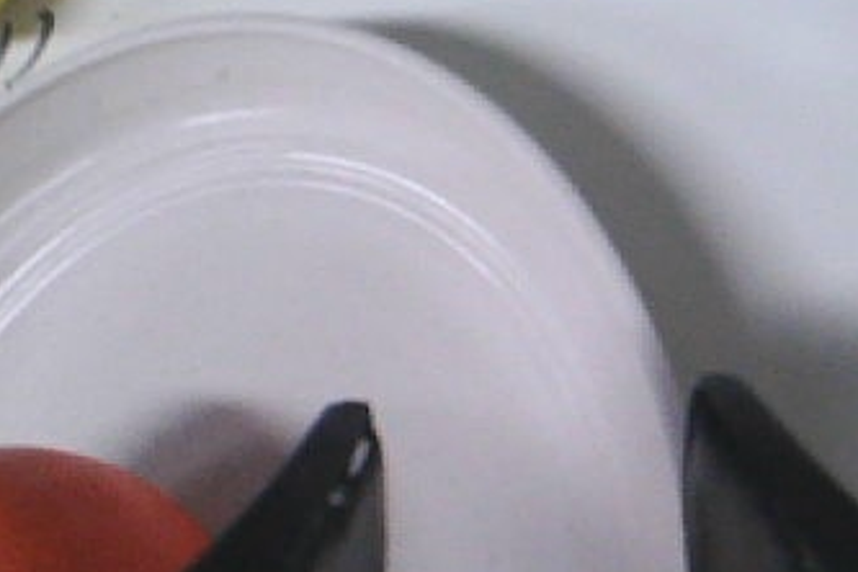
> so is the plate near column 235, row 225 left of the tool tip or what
Yes
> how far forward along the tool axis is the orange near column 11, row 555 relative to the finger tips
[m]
0.034 m.
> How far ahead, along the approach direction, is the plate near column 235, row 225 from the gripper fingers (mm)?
Approximately 109 mm.
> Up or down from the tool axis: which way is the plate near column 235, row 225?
In the tool frame, the vertical direction toward the plate near column 235, row 225 is down.
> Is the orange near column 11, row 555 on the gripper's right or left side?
My answer: left.
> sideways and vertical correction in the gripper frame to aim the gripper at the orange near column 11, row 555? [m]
Move 0.067 m to the left and 0.034 m down.
